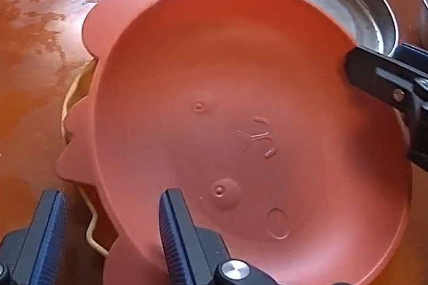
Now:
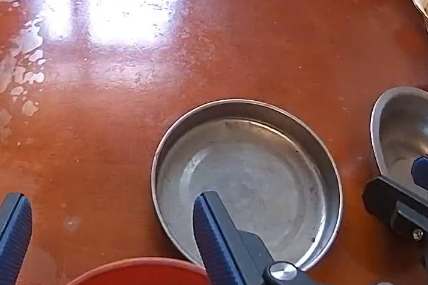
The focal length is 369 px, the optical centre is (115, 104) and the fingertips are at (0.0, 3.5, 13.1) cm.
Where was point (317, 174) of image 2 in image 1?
[371, 17]
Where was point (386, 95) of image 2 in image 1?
out of view
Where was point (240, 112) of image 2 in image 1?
out of view
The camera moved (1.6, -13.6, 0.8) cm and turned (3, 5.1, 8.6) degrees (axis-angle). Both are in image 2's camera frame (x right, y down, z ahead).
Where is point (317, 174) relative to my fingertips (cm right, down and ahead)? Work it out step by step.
In image 1: (371, 17)
Lens distortion: too large to triangulate
Depth by eye ~ 24.5 cm
Right of the camera ~ 15.2 cm
Down from the camera ~ 5.3 cm
Offset = (right, down, depth) - fingertips = (15.2, 5.3, 24.5) - (0.0, 3.5, 13.1) = (15.2, 1.8, 11.4) cm
Is that point where the fingertips would close? no
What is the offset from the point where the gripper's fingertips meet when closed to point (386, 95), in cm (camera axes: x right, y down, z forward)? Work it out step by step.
In image 1: out of view, so can't triangulate
Depth by eye ~ 24.6 cm
Right of the camera ~ 22.6 cm
Down from the camera ~ -0.8 cm
Offset = (right, down, depth) - fingertips = (22.6, -0.8, 24.6) - (0.0, 3.5, 13.1) = (22.6, -4.3, 11.5) cm
Is that point where the fingertips would close? no
